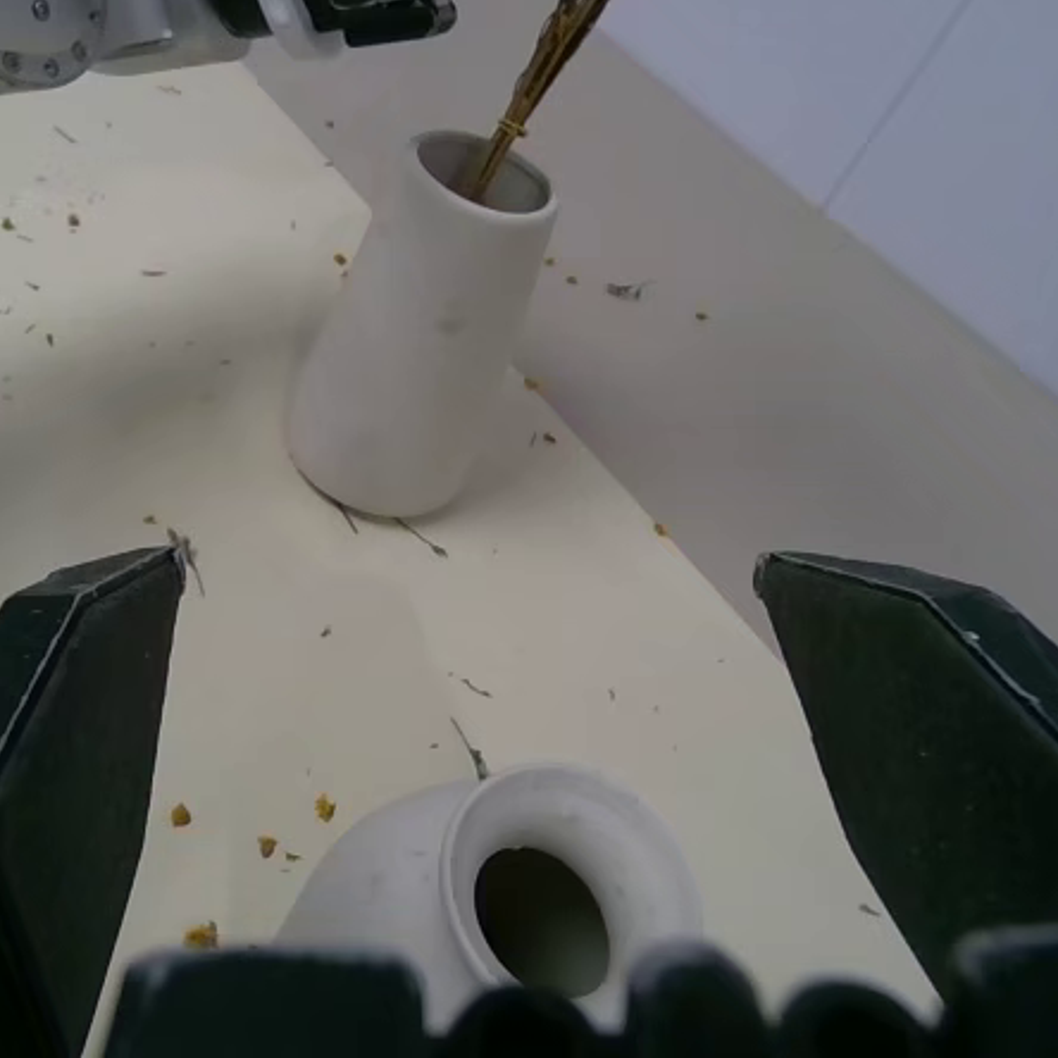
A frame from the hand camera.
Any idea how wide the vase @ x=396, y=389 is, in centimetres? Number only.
6.4
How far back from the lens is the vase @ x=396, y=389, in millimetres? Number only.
339
